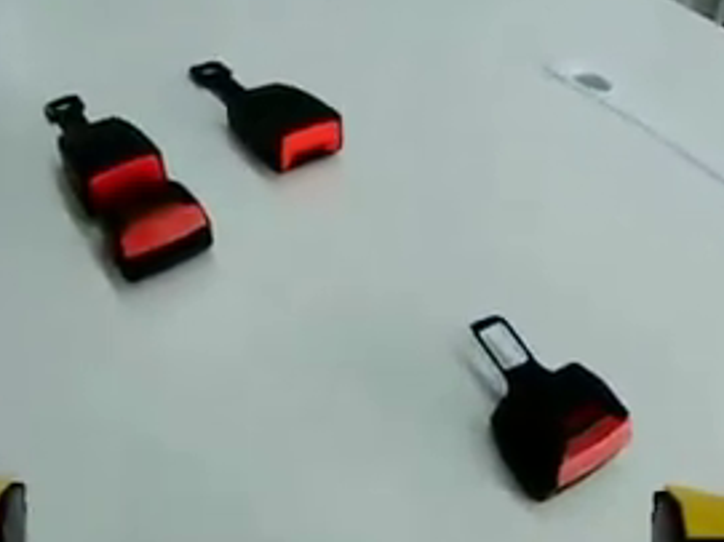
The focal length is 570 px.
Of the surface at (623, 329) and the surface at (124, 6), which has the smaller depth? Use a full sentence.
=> Out of the surface at (623, 329) and the surface at (124, 6), closest to the camera is the surface at (623, 329).
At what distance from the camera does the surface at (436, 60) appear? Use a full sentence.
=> The picture puts the surface at (436, 60) at a depth of 47.7 cm.
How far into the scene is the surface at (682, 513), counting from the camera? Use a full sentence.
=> Relative to the camera, the surface at (682, 513) sits at a depth of 8.6 cm.
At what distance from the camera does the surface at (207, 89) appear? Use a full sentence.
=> Measured from the camera, the surface at (207, 89) is 39.8 cm away.
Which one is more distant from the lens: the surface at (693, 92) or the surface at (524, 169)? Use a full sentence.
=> Between the surface at (524, 169) and the surface at (693, 92), the one that lies farther from the camera is the surface at (693, 92).
